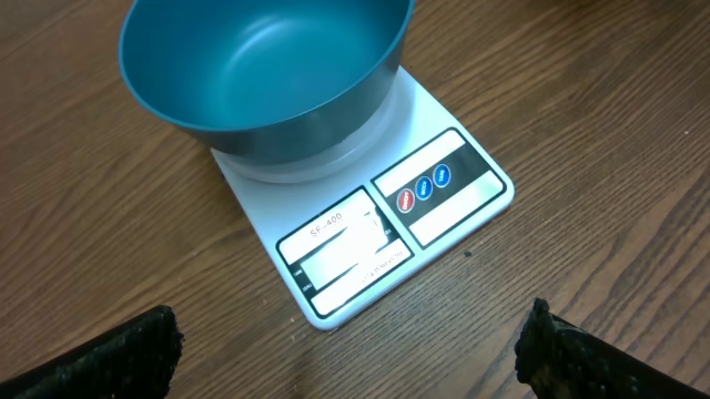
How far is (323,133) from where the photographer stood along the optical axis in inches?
7.29

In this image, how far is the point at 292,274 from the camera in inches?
8.64

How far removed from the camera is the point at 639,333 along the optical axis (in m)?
0.197

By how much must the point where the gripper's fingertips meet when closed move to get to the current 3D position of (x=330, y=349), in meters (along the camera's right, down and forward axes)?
(-0.015, 0.056, 0.121)

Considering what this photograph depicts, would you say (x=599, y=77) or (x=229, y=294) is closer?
(x=229, y=294)

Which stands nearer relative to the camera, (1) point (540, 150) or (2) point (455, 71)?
(1) point (540, 150)

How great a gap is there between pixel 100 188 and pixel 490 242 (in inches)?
11.96

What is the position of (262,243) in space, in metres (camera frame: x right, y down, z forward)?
(-0.060, 0.027, 0.230)

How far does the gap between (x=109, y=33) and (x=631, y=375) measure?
0.487m

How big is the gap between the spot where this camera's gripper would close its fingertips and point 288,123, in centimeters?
10.2

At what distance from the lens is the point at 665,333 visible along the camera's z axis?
19.5 centimetres

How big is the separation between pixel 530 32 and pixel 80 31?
0.453 m

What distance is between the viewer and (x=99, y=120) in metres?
0.325

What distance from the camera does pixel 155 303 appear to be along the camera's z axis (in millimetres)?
244

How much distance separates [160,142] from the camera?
0.303 metres

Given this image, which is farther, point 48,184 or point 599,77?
point 48,184

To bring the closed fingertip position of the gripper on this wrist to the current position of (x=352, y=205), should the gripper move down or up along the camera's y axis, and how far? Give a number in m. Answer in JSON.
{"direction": "up", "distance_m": 0.030}

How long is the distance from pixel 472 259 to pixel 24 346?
30.7 centimetres

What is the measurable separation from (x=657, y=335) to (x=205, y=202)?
0.298m

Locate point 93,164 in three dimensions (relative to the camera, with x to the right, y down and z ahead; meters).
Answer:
(-0.223, -0.031, 0.304)

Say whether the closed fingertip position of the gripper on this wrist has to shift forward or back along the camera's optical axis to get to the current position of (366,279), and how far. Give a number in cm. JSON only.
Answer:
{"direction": "forward", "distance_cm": 11.9}

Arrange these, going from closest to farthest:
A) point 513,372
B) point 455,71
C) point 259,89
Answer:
point 513,372, point 259,89, point 455,71

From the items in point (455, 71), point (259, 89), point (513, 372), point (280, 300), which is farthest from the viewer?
point (455, 71)

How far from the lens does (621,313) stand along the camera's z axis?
202mm

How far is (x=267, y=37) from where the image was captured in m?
0.273

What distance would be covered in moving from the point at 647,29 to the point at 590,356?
0.321m

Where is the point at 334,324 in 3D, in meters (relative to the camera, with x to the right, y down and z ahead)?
(-0.013, 0.072, 0.209)
